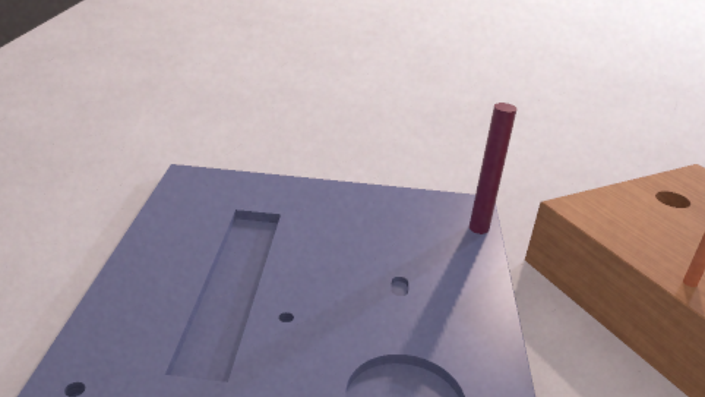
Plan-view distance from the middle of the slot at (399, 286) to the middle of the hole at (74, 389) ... 14.7 centimeters
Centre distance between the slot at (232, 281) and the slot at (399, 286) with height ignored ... 7.8 centimeters
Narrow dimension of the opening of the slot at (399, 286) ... 0.8 centimeters
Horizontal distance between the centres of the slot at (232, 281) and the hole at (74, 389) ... 8.6 centimeters
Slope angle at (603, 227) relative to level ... 0 degrees
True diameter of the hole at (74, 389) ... 0.8 centimeters
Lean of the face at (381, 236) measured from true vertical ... 90 degrees
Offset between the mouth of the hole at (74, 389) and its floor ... 0.6 centimeters
